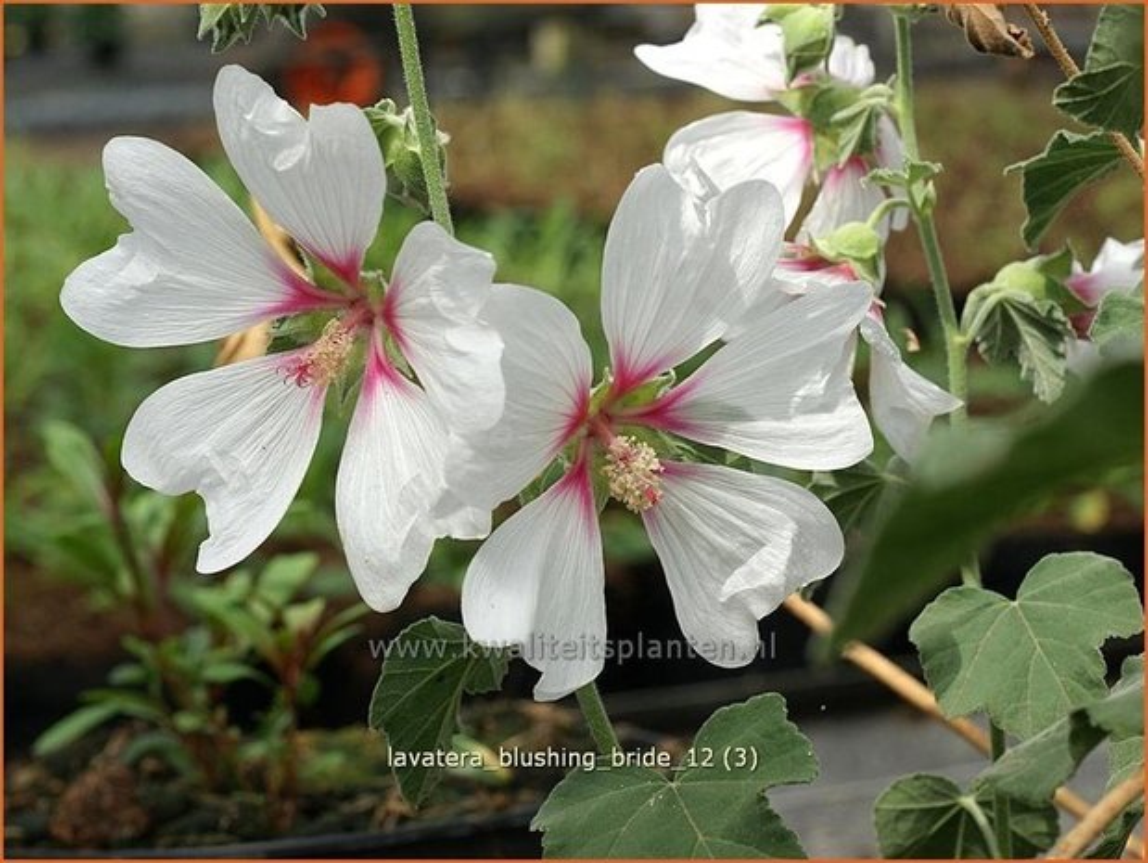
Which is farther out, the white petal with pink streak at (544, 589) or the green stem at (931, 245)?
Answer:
It would be the green stem.
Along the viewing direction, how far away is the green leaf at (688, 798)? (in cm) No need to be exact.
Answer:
Around 36 cm.
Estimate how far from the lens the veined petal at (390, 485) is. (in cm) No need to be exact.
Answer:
It's 35 cm away.
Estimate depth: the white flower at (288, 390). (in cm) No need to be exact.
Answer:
It's roughly 38 cm from the lens.
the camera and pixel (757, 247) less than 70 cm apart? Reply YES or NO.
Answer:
YES.
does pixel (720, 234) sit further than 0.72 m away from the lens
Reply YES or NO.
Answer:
NO.
